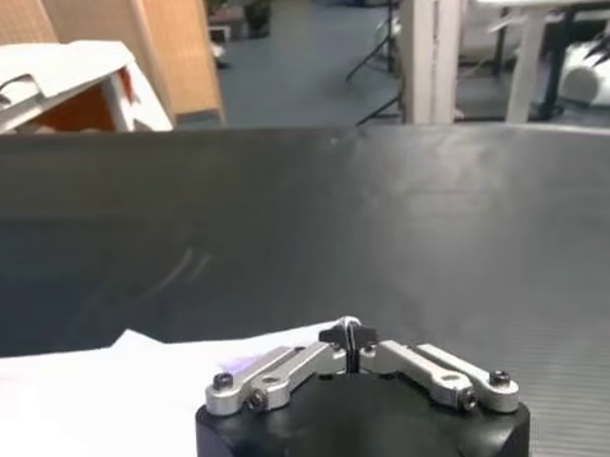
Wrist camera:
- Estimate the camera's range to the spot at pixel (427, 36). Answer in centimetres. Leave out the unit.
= 103.2
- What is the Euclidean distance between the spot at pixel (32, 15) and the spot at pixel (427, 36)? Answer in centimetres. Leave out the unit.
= 190.9
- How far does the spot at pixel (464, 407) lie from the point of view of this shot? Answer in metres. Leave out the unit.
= 0.140
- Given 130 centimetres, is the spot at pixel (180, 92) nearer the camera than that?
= no
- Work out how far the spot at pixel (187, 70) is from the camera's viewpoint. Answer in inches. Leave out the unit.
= 99.6
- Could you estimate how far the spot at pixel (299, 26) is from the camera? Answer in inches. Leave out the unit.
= 189.4
